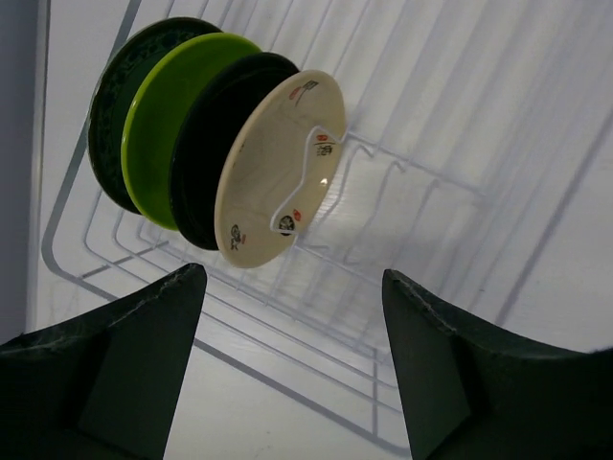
Query: If someone looks at this photo as it is, which side, left or right, should they search for the dark green plate @ <113, 115>?
[A] right
[B] left
Result: [B]
Query: Want the lime green plate @ <177, 110> farther from the image centre? Push it from which side, right or left?
[A] right
[B] left
Result: [A]
Query: Splitting the image down the middle, would the right piece hold more or less of the black plate @ <213, 153> than the left piece?
[A] more
[B] less
Result: [B]
